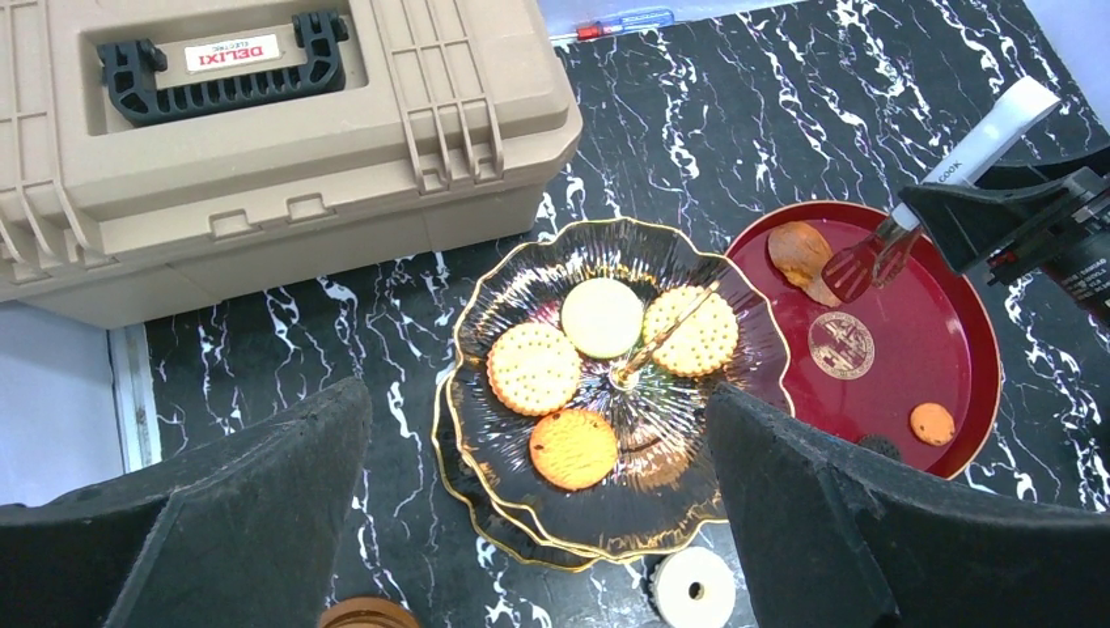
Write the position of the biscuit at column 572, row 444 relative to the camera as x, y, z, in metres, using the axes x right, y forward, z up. 0.014, 0.280, -0.062
